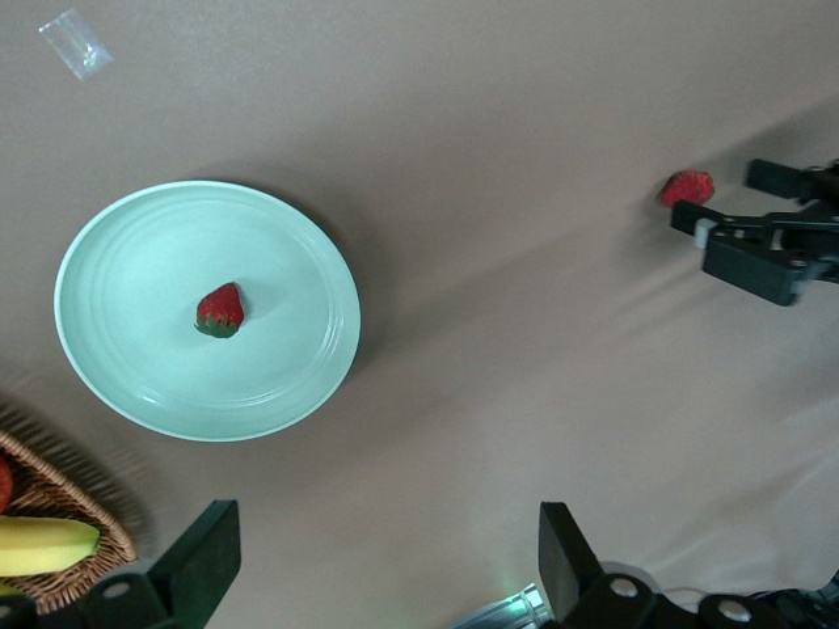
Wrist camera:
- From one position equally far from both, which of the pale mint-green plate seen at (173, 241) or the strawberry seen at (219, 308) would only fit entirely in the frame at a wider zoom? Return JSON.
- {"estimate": "the pale mint-green plate"}
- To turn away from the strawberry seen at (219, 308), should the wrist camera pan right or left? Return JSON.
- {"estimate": "right"}
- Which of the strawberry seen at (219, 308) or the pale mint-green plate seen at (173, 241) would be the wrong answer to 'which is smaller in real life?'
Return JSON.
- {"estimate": "the pale mint-green plate"}
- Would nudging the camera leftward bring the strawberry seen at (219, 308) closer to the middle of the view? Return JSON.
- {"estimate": "yes"}
